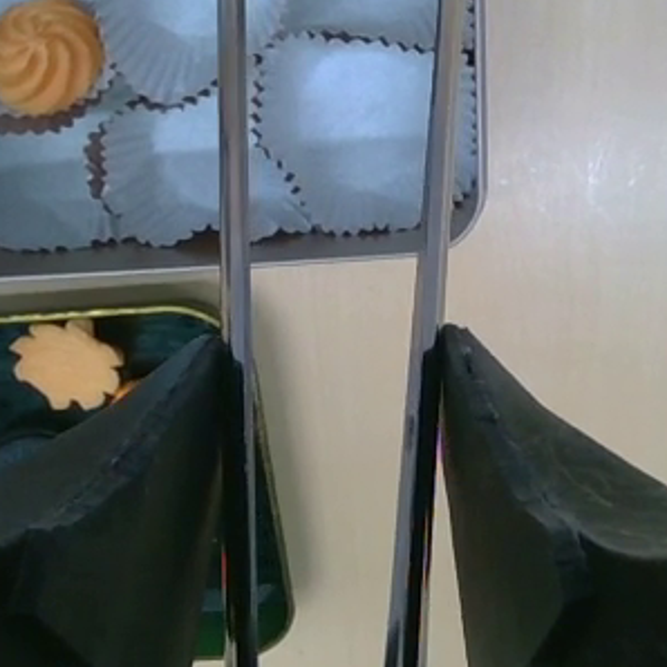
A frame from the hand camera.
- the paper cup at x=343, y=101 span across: 5.6 cm
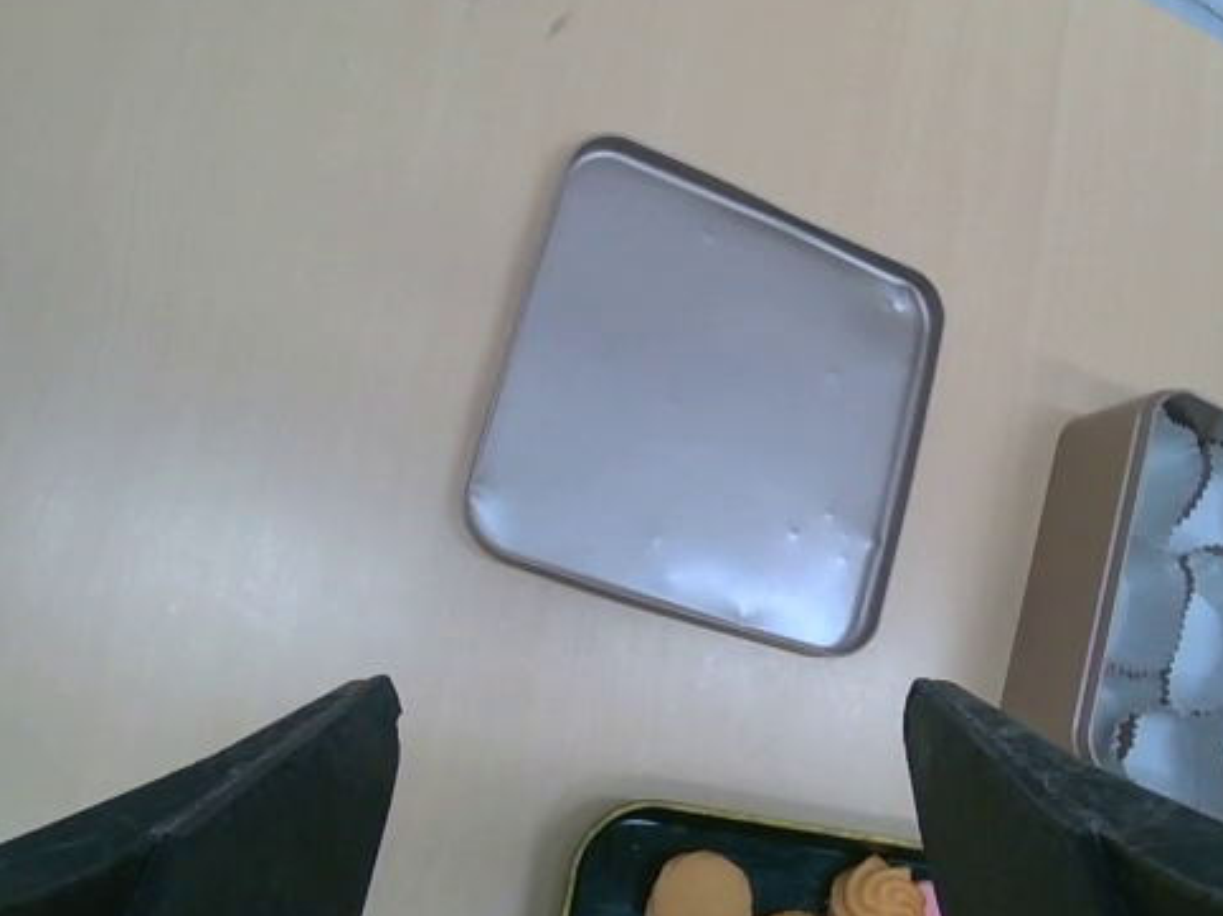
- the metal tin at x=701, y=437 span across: 18.6 cm
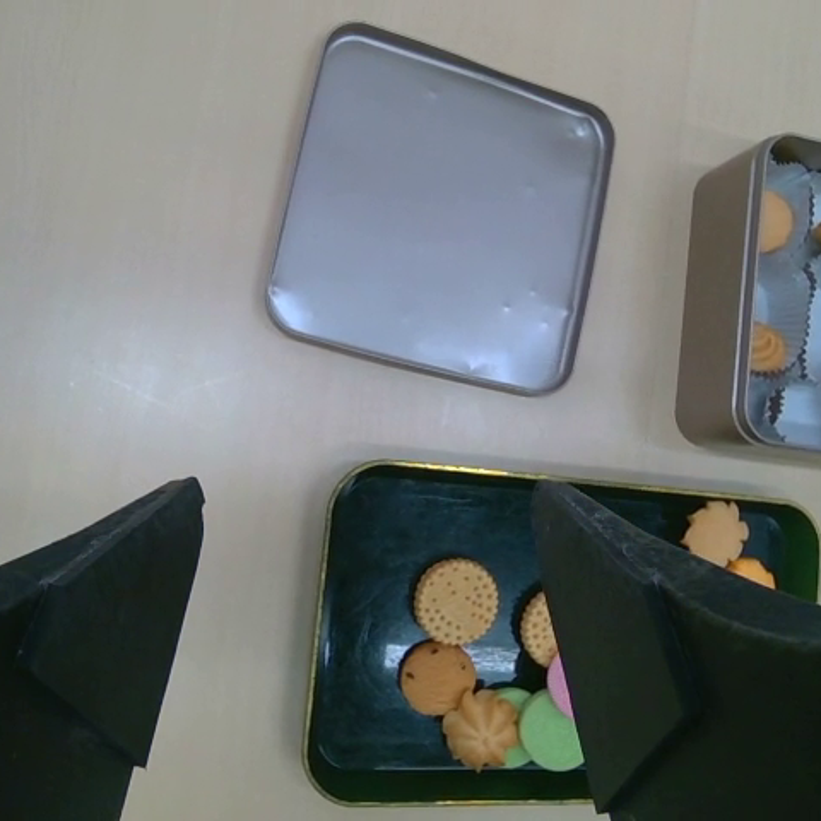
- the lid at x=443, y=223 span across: 18.5 cm
